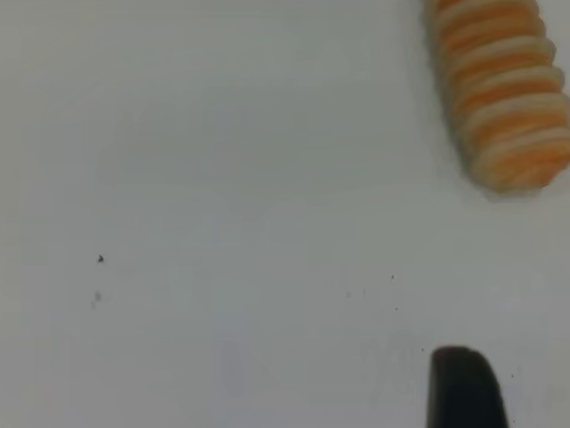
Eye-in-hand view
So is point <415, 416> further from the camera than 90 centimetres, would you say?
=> no
